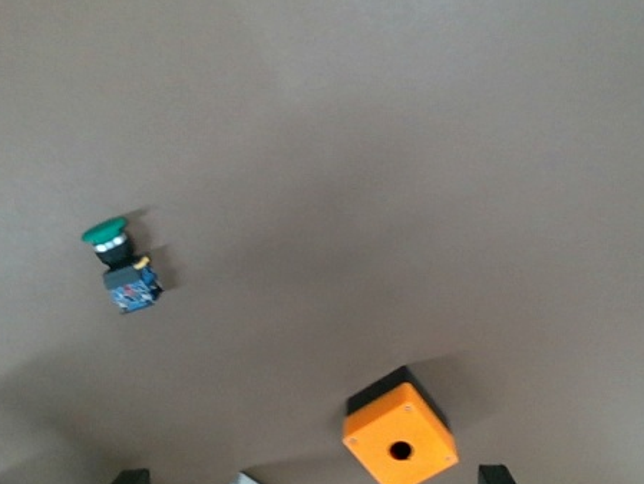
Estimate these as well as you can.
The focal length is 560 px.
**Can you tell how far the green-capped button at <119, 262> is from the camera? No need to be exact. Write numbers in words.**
Four hundred eighty-seven millimetres.

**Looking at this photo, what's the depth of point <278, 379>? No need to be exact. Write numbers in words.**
Five hundred thirty-six millimetres.

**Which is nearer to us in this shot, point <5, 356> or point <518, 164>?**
Point <518, 164>.

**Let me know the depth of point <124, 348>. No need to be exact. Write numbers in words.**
Five hundred thirty-six millimetres.

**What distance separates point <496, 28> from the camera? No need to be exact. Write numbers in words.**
Four hundred twenty-four millimetres.

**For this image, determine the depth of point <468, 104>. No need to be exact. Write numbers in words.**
Four hundred forty-three millimetres.

